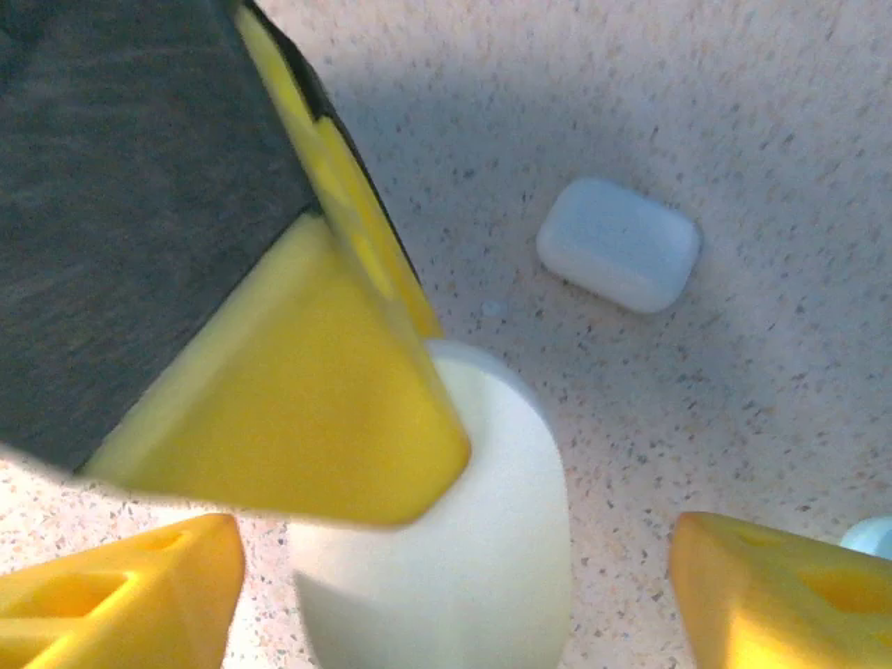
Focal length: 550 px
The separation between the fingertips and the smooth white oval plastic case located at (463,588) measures 0.8 in.
